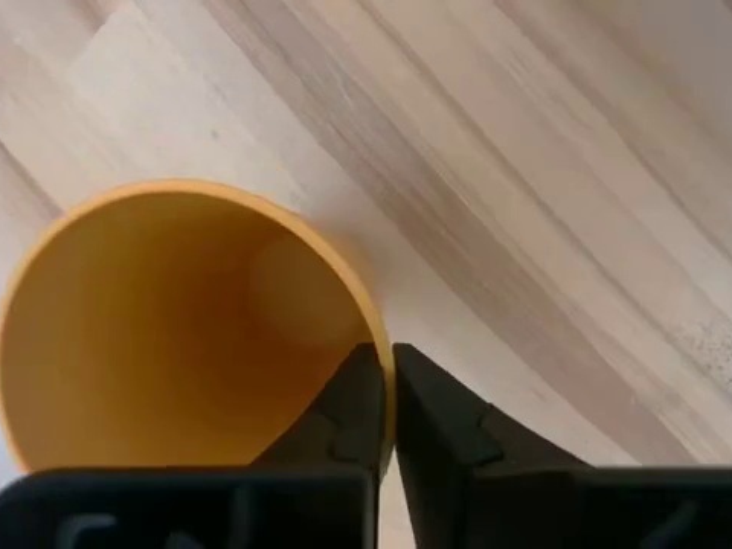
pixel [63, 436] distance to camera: 11.5 cm
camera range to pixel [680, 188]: 19.8 cm
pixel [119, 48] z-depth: 21.7 cm
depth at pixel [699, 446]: 20.9 cm
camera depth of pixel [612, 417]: 21.1 cm
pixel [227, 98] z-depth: 21.4 cm
